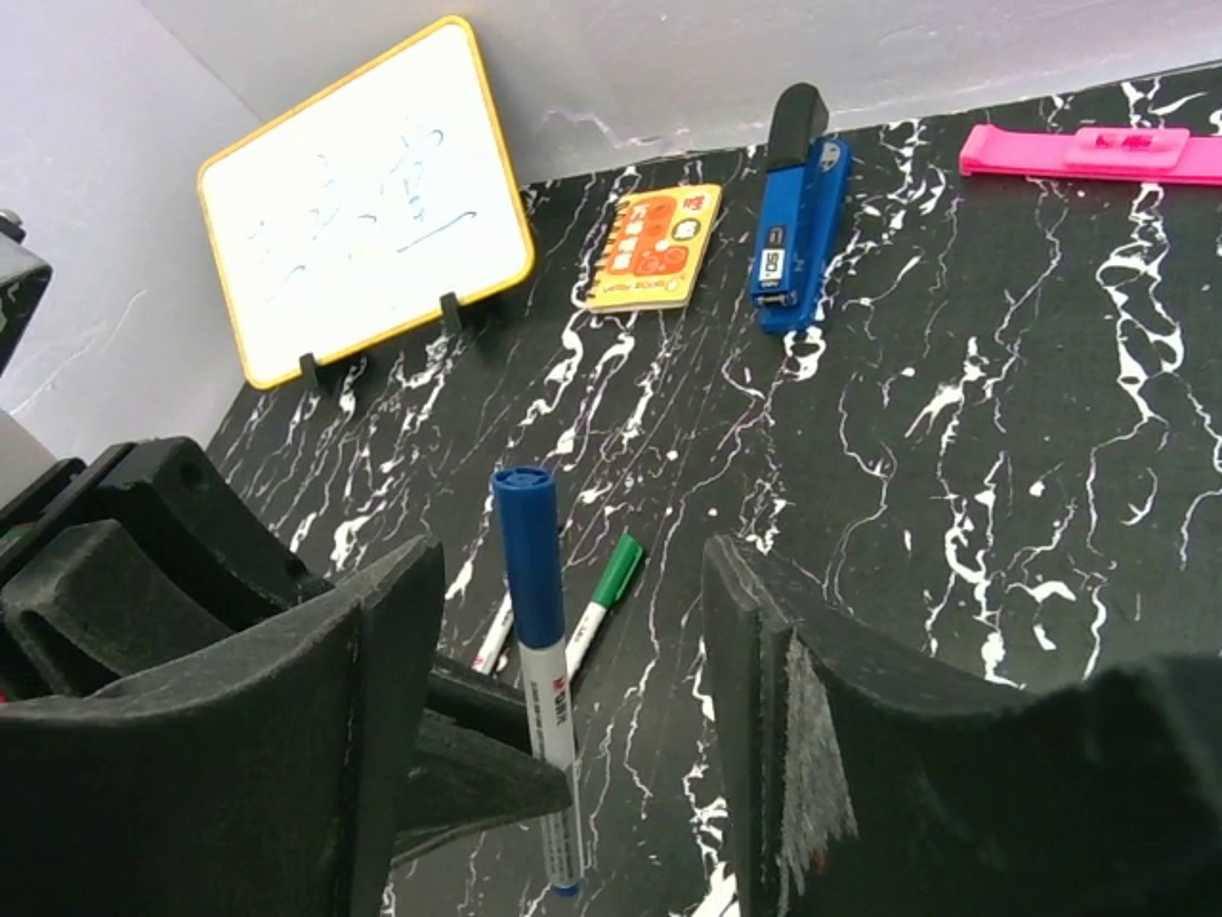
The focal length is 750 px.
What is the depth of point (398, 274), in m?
0.59
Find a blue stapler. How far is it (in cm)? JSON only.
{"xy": [808, 163], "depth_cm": 43.9}
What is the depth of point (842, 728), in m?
0.07
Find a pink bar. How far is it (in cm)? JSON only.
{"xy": [1121, 153], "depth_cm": 37.8}
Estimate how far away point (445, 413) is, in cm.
56.0
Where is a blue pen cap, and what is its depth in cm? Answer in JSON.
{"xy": [524, 491], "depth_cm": 14.0}
